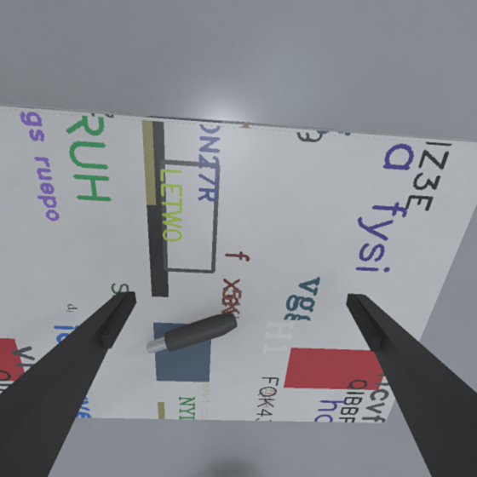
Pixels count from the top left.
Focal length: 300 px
Along the tool's pointing axis, how far past the tip is the spot at pixel (x=382, y=433)? Roughly is fine. 50 millimetres
In gripper-forward terms, how far away is the book from the tips? Roughly is fine. 18 millimetres
How far do I need to slide sideways to line up with the plug? Roughly is fine. left 21 millimetres
side-to-side offset of the book from fingertips
Roughly is fine. left 8 millimetres
Relative to the gripper's current aim, how far over and up or down is the spot at pixel (x=382, y=433)? Roughly is fine. right 104 millimetres and down 153 millimetres
What two moves in the plane normal to the approach direction would put the TCP in line with the spot at pixel (x=54, y=306)? Roughly is fine. left 85 millimetres and down 16 millimetres
What's the z-distance of the plug from the camera? Roughly is fine. 132 millimetres
